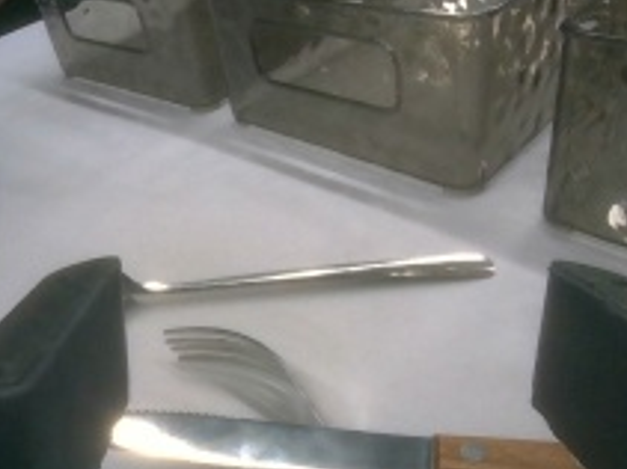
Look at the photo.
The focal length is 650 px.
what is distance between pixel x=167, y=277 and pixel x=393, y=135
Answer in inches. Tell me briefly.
Close to 4.5 in.
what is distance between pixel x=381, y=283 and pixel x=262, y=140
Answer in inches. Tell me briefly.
Close to 5.0 in.
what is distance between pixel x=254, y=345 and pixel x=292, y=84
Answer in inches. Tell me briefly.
Close to 5.5 in.
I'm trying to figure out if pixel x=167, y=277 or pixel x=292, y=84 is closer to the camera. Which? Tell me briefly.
That's pixel x=167, y=277.
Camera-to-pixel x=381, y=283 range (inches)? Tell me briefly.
It's 9.5 in away.
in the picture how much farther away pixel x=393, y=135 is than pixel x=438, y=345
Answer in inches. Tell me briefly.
By about 2.7 in.
